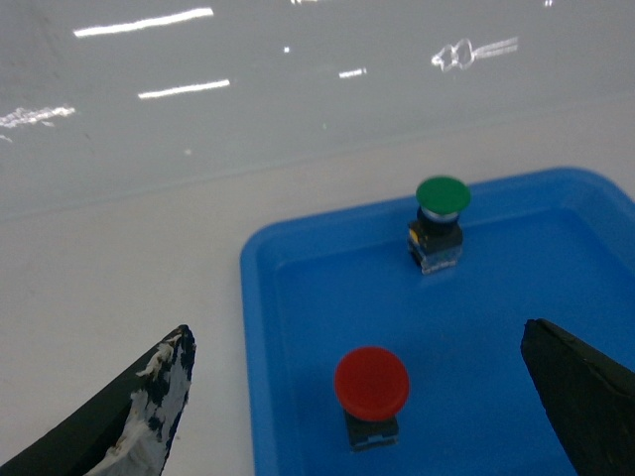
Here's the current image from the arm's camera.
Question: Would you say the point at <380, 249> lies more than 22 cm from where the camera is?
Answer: yes

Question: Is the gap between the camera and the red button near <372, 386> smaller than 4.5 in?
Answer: no

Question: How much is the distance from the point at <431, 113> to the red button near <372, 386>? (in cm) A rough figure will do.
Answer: roughly 37 cm

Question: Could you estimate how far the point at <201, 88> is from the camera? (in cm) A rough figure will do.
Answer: roughly 42 cm

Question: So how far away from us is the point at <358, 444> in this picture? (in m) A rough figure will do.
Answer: roughly 0.23 m

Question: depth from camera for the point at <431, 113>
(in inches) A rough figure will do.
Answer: roughly 18 in

